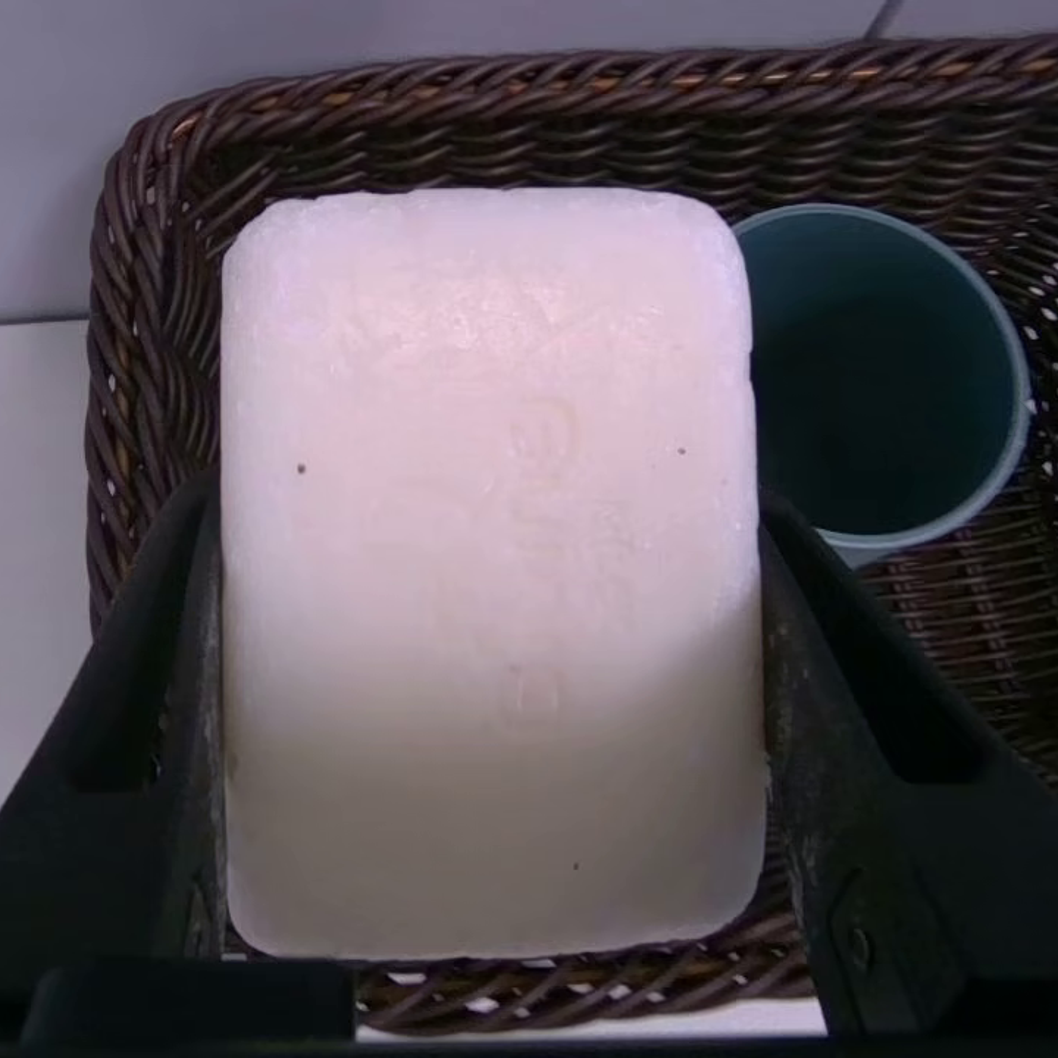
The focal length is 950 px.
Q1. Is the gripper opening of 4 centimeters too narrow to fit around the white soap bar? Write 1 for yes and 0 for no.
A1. 1

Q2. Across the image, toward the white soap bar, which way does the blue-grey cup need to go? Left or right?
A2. Left

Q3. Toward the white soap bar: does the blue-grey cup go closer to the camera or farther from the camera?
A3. Closer

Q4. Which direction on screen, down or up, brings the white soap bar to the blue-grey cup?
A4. Up

